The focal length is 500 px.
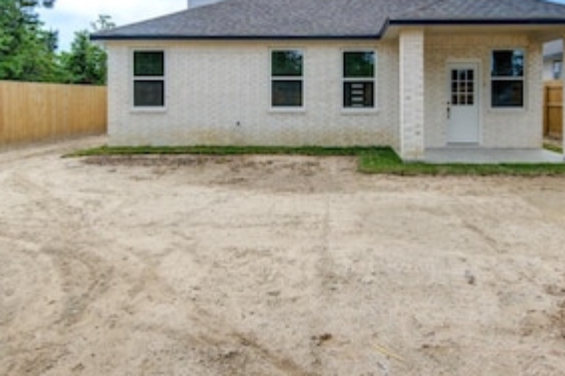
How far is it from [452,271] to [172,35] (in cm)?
1121

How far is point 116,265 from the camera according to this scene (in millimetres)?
5015

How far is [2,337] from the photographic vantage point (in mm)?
3681

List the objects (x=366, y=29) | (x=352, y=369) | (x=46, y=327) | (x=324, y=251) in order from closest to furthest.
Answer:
1. (x=352, y=369)
2. (x=46, y=327)
3. (x=324, y=251)
4. (x=366, y=29)

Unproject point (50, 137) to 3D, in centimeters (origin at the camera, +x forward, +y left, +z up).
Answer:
(1904, 837, 203)

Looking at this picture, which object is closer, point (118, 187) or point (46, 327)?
point (46, 327)

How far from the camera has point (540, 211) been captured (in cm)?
664

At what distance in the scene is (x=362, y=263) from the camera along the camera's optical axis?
482cm

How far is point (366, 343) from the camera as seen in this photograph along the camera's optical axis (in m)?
3.34

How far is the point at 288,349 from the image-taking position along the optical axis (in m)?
3.31

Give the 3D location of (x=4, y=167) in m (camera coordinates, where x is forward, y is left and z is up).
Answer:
(11.70, 6.07, 0.58)

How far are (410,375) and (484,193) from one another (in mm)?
5581

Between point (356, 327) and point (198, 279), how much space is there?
1.59 m

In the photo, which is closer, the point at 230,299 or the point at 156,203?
the point at 230,299

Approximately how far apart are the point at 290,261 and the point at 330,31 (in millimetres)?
9846

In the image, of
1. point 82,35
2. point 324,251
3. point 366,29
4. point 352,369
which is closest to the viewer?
point 352,369

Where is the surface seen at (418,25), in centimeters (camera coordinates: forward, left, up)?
(999, -291, 347)

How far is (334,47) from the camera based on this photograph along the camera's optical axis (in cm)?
1341

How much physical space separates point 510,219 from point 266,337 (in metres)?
4.14

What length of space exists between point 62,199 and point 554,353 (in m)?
7.09

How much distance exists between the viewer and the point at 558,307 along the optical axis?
3.75 meters

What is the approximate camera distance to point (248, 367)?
3.13 m

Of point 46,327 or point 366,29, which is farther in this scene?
point 366,29
